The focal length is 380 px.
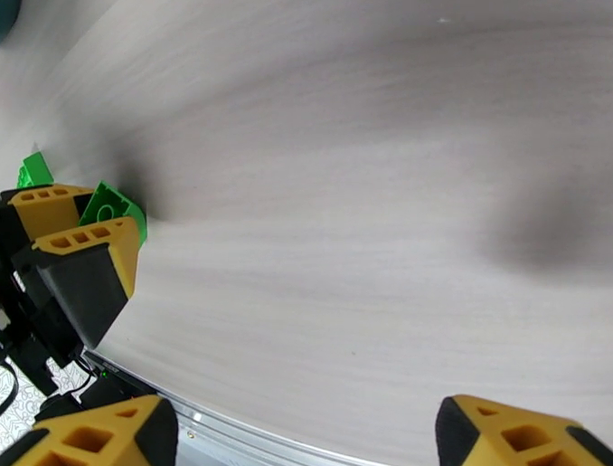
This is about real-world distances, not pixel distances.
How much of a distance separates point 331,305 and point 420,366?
4.8cm

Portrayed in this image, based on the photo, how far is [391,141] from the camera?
11.5 cm

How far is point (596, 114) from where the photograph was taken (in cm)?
7.7

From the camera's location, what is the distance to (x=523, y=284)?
11.3cm

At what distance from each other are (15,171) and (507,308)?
0.450 meters

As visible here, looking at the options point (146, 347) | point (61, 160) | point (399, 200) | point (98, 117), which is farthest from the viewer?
point (146, 347)

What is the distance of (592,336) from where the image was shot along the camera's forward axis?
0.106 meters

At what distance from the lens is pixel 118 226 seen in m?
0.178

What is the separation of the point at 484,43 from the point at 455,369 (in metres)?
0.126

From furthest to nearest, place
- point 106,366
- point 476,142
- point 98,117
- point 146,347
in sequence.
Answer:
1. point 106,366
2. point 146,347
3. point 98,117
4. point 476,142

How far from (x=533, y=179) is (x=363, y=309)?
8.7cm

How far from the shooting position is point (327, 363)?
185mm

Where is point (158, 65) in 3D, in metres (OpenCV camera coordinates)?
(-0.065, -0.073, 0.146)

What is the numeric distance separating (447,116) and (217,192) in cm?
10.3

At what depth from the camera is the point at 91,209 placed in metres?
0.195

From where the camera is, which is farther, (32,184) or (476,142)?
(32,184)

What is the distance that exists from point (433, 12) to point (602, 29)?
0.050 meters

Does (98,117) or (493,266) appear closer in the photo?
(493,266)

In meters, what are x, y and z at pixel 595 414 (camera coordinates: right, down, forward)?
(0.132, 0.084, 0.117)

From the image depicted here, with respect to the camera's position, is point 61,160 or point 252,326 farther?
point 61,160

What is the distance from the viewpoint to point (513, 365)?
130 millimetres

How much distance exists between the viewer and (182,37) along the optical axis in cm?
13.3

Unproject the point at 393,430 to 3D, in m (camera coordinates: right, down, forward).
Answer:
(0.048, 0.111, 0.189)
